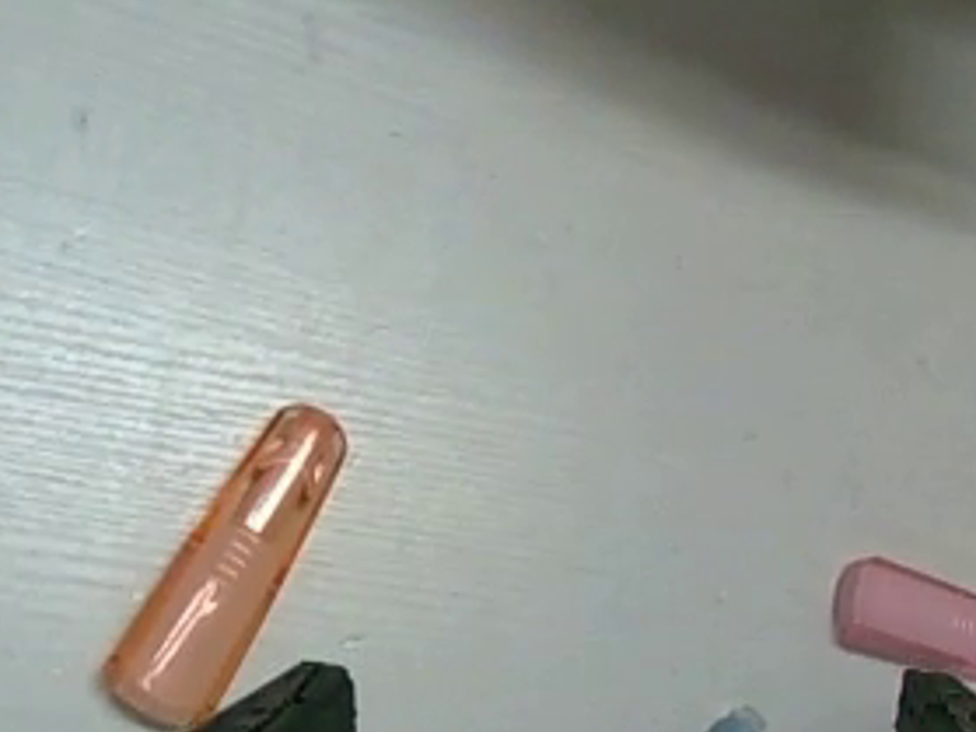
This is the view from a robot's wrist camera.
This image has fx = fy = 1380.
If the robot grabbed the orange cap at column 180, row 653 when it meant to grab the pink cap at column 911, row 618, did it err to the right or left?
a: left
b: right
a: left
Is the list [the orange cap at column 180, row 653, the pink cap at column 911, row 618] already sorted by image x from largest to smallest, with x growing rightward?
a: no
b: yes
a: no
